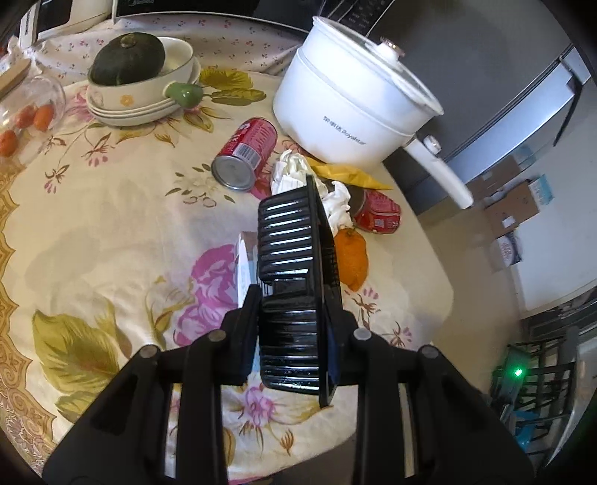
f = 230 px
From the camera's viewpoint, the farther of the table near (112, 231) and the black ribbed plastic tray near (289, 261) is the table.
The picture puts the spot at pixel (373, 110) at a depth of 0.23 metres.
The scene depth at the spot at pixel (412, 198) is 0.50 metres.
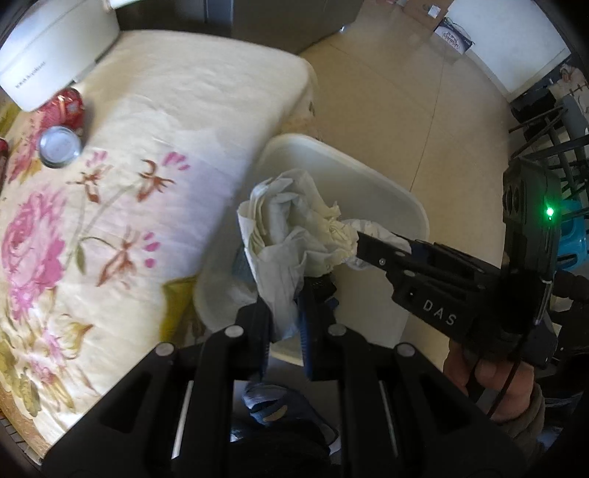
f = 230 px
From the camera's viewpoint, the farther of the floral-clothed worktop near (155, 121) and the spot at pixel (357, 113) is the spot at pixel (357, 113).
The picture puts the spot at pixel (458, 240) at a depth of 0.58 metres.
The scene depth at the spot at pixel (465, 333) is 0.09 metres.
